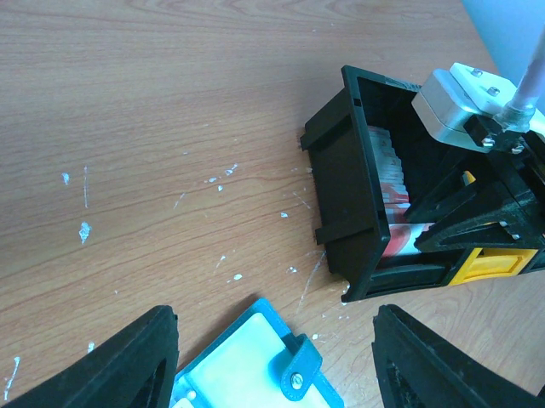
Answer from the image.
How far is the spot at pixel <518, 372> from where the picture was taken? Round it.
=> 36 centimetres.
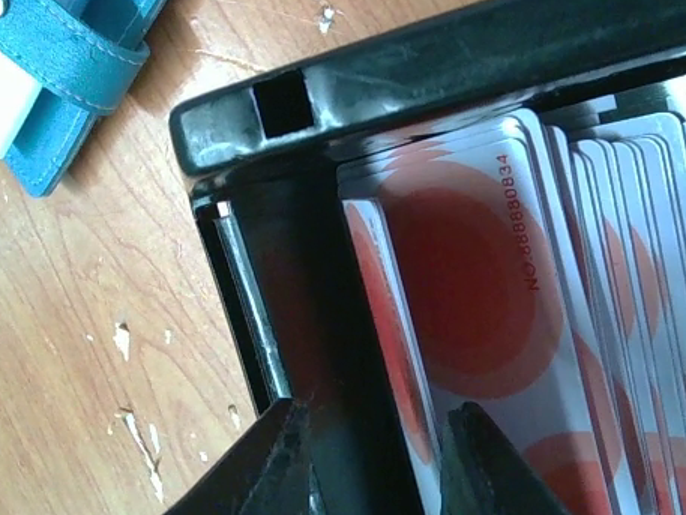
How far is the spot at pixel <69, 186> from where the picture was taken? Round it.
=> 19 centimetres.
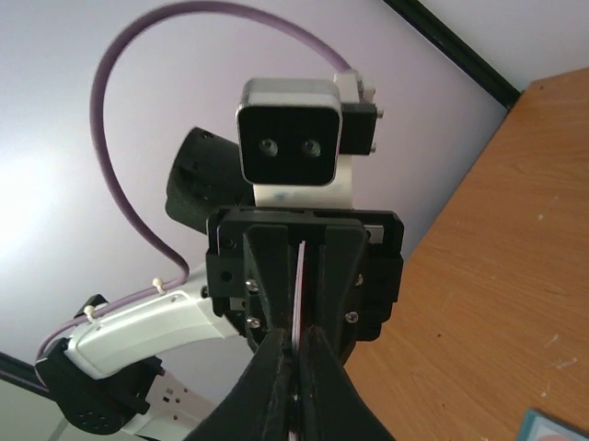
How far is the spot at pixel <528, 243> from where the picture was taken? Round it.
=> 50 centimetres.
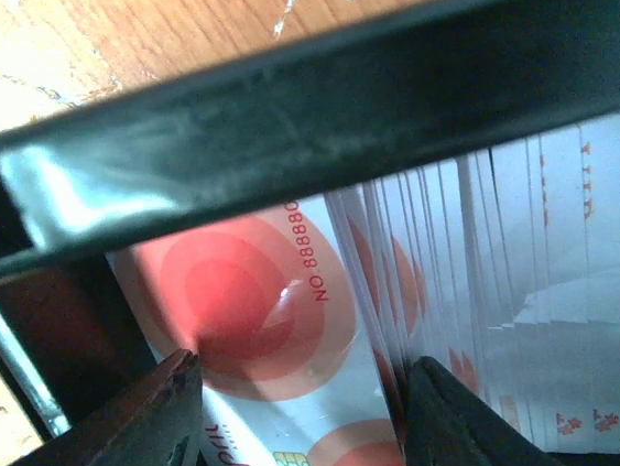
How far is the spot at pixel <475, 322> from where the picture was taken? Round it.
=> 10 centimetres.
